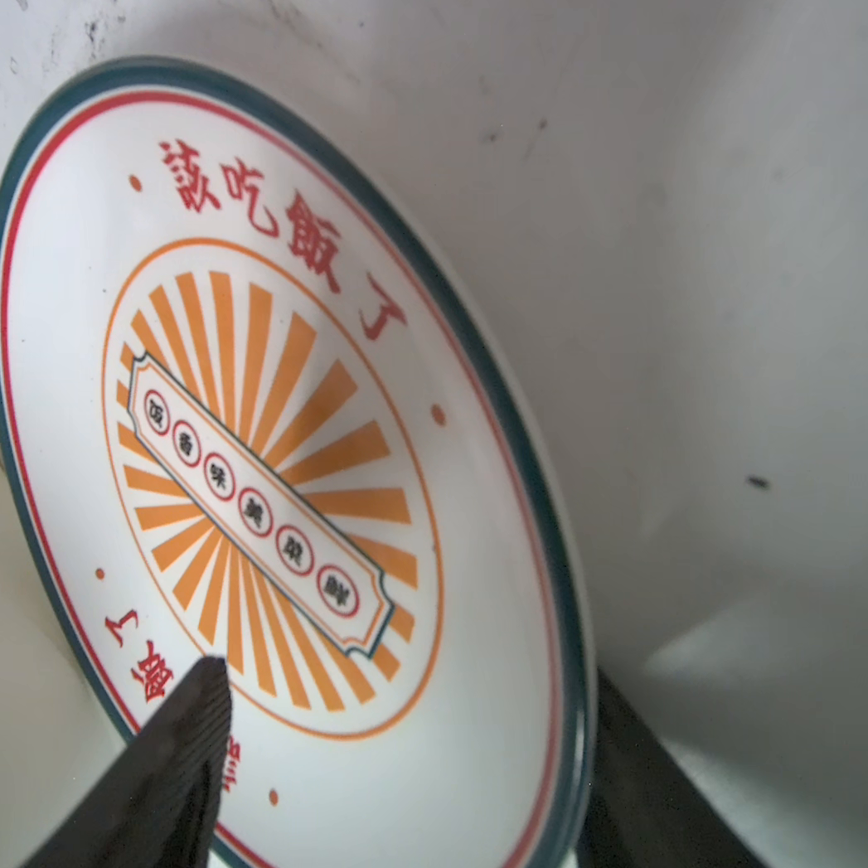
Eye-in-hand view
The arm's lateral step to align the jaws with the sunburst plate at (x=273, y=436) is 25 mm left.
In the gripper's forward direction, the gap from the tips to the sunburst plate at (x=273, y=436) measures 30 mm.
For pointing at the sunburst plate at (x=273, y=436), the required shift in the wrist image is up.
